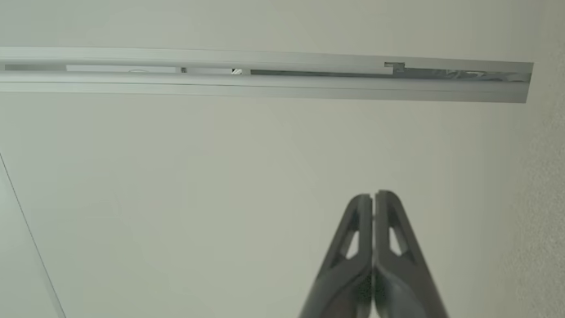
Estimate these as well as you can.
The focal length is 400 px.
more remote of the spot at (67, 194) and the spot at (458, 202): spot at (67, 194)
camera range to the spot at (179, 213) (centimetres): 90.0
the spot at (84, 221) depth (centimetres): 97.1
